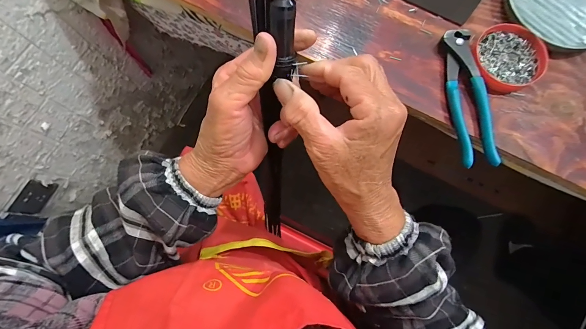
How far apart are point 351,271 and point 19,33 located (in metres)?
0.690

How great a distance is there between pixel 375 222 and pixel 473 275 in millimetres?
1249

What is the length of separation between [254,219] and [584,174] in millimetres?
411

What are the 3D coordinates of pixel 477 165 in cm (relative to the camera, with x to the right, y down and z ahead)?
(75.8, 0.2, 116.7)

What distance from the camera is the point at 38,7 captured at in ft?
1.697

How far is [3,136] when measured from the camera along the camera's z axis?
578 millimetres

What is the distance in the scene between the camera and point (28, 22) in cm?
51.6

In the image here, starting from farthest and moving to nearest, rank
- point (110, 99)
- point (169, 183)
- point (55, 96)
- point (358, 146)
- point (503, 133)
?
point (110, 99)
point (55, 96)
point (503, 133)
point (169, 183)
point (358, 146)

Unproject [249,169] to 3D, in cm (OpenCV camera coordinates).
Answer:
(-4.0, 0.5, 26.0)

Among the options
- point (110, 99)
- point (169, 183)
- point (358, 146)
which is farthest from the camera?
point (110, 99)

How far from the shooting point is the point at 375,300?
223 millimetres

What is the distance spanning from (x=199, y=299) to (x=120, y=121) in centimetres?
83.2

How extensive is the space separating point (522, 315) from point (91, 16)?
1428 mm

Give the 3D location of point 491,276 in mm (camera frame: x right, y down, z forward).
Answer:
(754, 427, 1079)

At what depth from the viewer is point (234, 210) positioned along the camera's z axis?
1.582ft

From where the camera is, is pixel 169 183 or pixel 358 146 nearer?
pixel 358 146

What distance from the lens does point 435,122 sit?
0.343 meters

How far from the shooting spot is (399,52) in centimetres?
35.2

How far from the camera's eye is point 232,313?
0.179 meters

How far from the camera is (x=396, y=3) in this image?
1.210 feet

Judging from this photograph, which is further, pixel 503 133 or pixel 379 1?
pixel 379 1

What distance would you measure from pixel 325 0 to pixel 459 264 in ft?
4.285

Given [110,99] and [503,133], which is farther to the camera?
[110,99]
